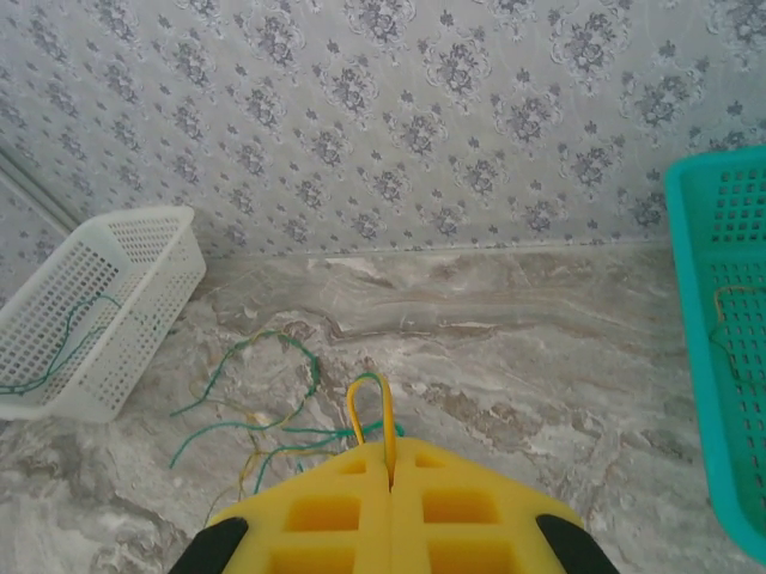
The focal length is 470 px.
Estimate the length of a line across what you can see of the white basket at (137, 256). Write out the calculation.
Actual size: about 34.7 cm
Edges: (24, 417), (154, 208)
Size in the image = sqrt((154 - 24)^2 + (417 - 208)^2) = 246 px
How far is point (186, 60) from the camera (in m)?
0.512
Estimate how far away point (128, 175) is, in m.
0.697
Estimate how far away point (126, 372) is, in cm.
61.3
